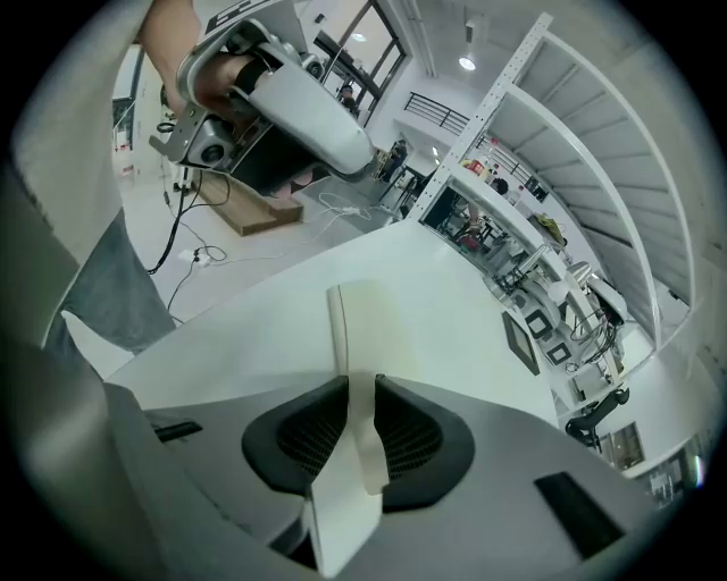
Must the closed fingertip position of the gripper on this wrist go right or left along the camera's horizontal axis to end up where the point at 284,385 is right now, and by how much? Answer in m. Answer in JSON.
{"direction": "left", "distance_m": 0.047}

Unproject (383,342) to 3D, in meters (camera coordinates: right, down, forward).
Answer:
(0.019, 0.049, 0.157)

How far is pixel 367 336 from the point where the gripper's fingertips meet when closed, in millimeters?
49

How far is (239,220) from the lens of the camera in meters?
1.18

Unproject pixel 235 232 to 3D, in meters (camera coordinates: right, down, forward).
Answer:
(-1.068, -0.488, 1.198)

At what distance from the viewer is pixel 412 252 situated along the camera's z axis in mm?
363

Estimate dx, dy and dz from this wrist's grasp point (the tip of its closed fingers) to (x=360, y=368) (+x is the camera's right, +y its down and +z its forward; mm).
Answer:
(5, 9, 23)

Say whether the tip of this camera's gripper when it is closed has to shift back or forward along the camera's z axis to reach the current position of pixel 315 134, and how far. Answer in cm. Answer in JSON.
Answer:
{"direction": "back", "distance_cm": 4.1}

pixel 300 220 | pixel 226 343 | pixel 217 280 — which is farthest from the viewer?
pixel 300 220

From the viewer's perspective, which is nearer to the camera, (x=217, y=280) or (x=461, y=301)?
(x=461, y=301)

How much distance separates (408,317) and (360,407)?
121 millimetres

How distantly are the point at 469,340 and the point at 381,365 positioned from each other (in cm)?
17.8

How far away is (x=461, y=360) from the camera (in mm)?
197

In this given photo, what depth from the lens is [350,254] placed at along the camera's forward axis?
0.796 ft

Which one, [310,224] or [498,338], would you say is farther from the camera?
[310,224]

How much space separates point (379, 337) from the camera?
0.520 ft

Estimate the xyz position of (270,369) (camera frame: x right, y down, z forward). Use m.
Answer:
(-0.064, 0.055, 0.104)

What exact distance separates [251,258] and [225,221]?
0.55m

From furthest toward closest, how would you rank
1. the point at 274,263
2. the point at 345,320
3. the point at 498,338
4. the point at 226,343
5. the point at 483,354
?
the point at 274,263 → the point at 498,338 → the point at 483,354 → the point at 345,320 → the point at 226,343

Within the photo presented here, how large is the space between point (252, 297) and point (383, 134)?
7302 millimetres

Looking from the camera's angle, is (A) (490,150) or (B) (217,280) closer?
(A) (490,150)

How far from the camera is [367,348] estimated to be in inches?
5.68

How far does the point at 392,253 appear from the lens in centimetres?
31.0

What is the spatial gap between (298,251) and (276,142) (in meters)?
1.39

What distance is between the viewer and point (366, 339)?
150 mm

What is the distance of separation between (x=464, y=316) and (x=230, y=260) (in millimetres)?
1363

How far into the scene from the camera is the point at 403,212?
924 millimetres
